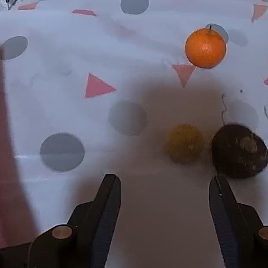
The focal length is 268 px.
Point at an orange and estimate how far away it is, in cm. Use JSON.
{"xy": [206, 47], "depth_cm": 24.0}
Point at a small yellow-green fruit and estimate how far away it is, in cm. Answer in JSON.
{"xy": [184, 143], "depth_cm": 17.6}
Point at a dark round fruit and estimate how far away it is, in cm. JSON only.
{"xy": [239, 151], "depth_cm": 18.2}
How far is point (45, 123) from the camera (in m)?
0.180
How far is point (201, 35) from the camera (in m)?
0.242
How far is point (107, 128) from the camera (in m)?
0.191
